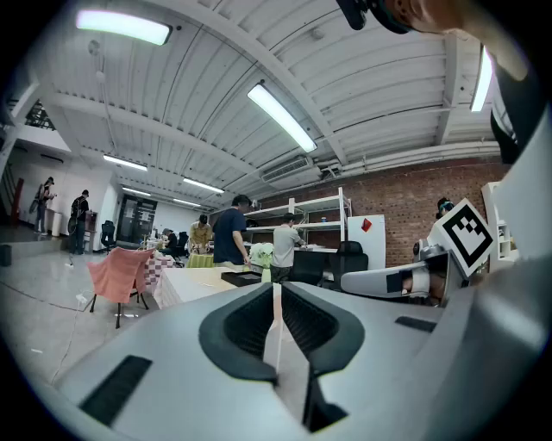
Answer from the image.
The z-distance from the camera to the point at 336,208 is eight feet.
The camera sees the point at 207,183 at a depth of thirteen feet.
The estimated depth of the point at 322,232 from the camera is nine feet.
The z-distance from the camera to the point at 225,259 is four feet.
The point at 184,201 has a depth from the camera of sixteen feet.
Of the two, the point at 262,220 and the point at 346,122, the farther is the point at 262,220.
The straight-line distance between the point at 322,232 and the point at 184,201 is eighteen feet.
